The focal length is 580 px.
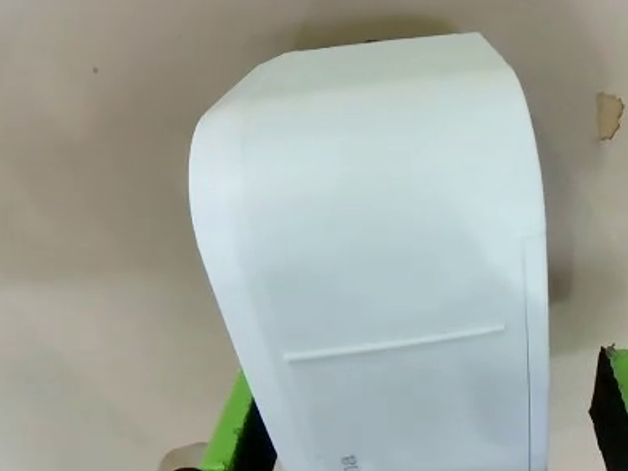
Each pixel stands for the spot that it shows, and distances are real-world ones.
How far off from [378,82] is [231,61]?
70mm

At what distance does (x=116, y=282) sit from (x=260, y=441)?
0.254 feet

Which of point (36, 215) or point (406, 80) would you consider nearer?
point (406, 80)

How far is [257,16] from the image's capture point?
0.428ft

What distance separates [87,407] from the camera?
0.667ft

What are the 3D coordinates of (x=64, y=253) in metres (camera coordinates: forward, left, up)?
(0.171, 0.078, -0.006)

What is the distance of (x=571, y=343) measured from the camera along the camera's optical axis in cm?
16.0

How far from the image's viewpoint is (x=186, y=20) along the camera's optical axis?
0.13 metres

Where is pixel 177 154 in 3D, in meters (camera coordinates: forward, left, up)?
(0.150, 0.036, 0.021)

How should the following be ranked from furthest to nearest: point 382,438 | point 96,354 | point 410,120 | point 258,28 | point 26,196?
point 96,354 > point 26,196 > point 258,28 > point 382,438 > point 410,120

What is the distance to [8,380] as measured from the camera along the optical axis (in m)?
0.21

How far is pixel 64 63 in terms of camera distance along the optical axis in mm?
143

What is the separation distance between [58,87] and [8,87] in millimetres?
18

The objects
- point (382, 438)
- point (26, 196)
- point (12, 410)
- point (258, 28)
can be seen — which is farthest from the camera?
point (12, 410)

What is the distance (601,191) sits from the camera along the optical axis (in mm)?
137

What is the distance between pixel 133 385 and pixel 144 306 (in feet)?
0.12

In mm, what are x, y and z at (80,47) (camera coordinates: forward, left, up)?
(140, 63, 48)

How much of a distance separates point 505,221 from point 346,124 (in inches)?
0.93

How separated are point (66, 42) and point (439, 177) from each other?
117 mm

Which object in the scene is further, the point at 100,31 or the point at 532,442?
the point at 100,31

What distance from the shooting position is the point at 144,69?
14.0 cm

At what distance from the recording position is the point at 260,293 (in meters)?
0.08

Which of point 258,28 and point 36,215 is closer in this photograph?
point 258,28
